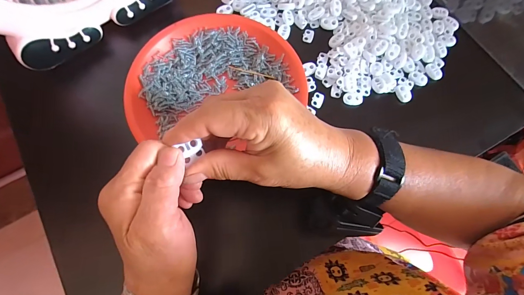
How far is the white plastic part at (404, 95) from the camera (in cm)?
33.3
